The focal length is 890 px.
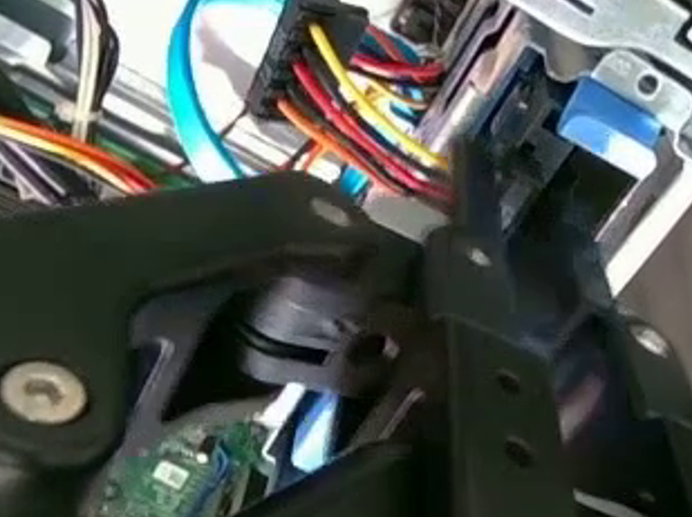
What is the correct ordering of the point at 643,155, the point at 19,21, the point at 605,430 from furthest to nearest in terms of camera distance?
the point at 19,21 > the point at 643,155 > the point at 605,430

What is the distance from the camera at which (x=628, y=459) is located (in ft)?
0.338

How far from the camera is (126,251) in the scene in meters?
0.091

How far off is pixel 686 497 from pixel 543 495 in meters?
0.020

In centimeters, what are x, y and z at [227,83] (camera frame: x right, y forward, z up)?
(-4.1, 31.7, 6.1)

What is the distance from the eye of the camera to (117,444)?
72 mm

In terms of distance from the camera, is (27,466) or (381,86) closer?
(27,466)

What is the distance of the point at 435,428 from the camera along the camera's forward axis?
88 millimetres

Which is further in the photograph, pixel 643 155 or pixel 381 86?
pixel 381 86

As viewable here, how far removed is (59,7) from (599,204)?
0.219 metres

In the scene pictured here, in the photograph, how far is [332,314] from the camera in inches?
4.33

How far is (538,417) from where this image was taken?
0.089 metres

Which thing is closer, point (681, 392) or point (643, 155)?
point (681, 392)

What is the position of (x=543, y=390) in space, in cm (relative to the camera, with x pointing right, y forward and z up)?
(2.1, 9.4, -1.4)

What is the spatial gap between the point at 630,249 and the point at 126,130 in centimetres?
21.9

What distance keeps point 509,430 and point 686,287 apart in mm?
196

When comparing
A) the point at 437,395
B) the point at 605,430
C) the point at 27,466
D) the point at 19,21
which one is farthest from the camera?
the point at 19,21

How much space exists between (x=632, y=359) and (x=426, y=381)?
3.6 centimetres

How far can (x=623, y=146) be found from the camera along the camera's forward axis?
139mm

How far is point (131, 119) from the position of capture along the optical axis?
32.5 cm

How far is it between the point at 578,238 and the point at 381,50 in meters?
0.069

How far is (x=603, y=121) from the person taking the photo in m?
0.138

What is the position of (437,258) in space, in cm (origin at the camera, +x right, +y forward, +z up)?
(1.2, 11.4, 0.0)
